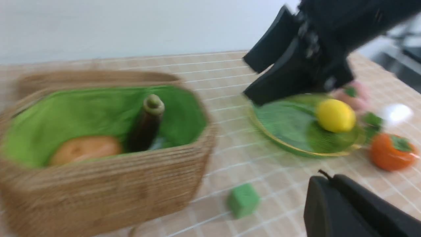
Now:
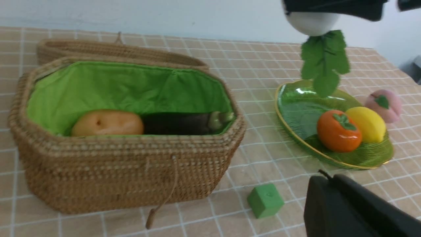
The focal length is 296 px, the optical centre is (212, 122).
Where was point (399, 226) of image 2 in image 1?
on the gripper
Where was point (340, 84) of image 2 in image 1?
hidden
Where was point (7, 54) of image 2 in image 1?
out of view
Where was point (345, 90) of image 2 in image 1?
hidden
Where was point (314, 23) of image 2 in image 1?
moved
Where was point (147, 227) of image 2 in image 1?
out of view
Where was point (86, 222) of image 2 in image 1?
out of view
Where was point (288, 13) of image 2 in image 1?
moved
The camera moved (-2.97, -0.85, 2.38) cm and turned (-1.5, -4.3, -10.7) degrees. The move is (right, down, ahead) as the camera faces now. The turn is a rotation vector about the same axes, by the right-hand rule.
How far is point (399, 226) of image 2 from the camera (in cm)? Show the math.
Match in image 1: it moves with the camera, so can't triangulate
Depth by eye ≈ 8.2 cm
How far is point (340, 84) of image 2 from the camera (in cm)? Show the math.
Match in image 1: hidden, so can't triangulate
Depth by eye ≈ 81.0 cm
